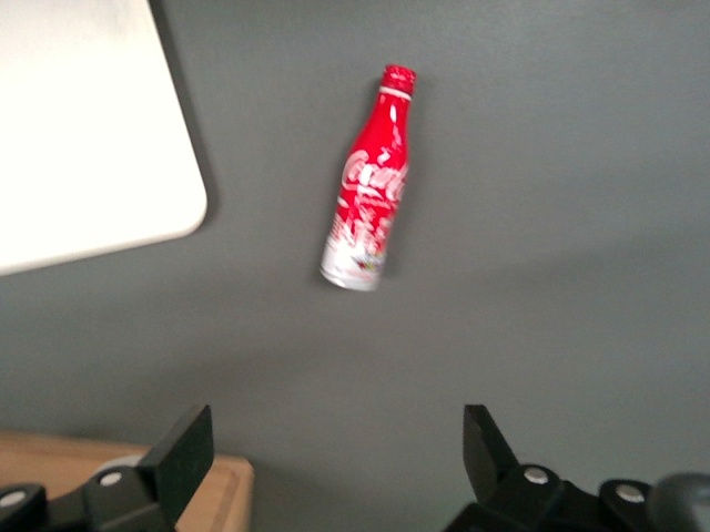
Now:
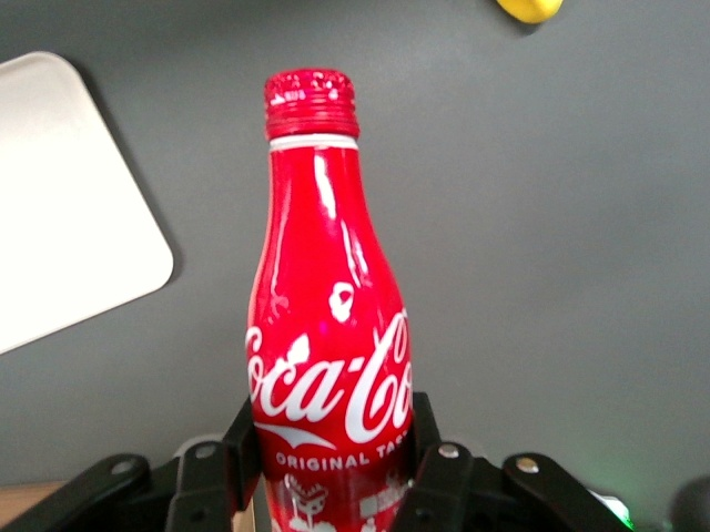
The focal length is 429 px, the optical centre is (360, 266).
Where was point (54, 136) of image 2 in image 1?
[86, 22]
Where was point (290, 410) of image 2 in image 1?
moved
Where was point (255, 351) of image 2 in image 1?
moved
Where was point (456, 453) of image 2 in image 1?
on the gripper
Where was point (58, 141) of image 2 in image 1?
[89, 29]
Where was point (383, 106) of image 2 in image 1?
[511, 60]
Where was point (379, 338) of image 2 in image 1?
moved
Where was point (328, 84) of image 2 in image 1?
moved
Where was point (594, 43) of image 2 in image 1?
out of view
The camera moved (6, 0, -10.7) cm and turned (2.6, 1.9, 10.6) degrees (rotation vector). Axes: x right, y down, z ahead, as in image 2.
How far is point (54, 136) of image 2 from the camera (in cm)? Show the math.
In image 1: (86, 22)
Lens distortion: small
Corrected for the turn = (86, 22) rotated by (-2.6, -1.9, -10.6) degrees = (33, 97)
Parallax in y = 97 - 136 = -39 px
Pixels from centre = 97 - 266 = -169 px
Depth = (focal length * move down - pixels from centre * move ahead) / parallax = (429 * 0 - (-169) * (-10.7)) / (-39) = (0 - 1808.3) / (-39) = -1808.3 / (-39) = 46.4 cm
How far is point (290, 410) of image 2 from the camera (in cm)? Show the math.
In image 1: it moved, so can't triangulate
Depth ~ 11.5 cm
